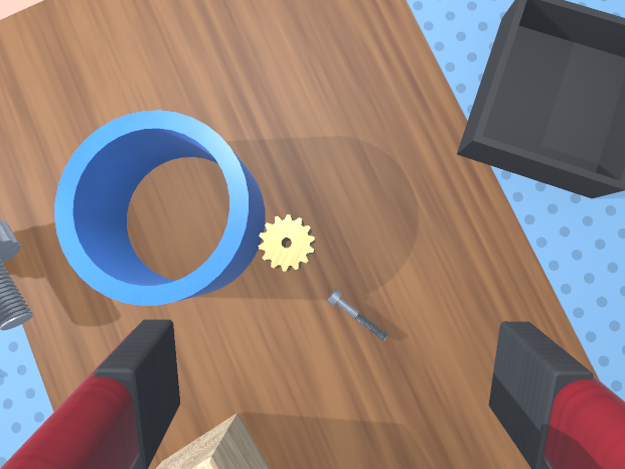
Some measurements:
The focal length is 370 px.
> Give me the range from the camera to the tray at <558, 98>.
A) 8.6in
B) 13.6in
A
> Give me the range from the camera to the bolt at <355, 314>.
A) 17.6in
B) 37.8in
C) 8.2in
C
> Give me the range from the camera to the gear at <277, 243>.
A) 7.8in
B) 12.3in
A
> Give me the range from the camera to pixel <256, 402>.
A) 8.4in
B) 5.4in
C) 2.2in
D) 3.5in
A
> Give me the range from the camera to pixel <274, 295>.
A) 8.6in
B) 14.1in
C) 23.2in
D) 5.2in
A
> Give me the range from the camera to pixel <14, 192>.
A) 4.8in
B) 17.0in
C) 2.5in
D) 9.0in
D
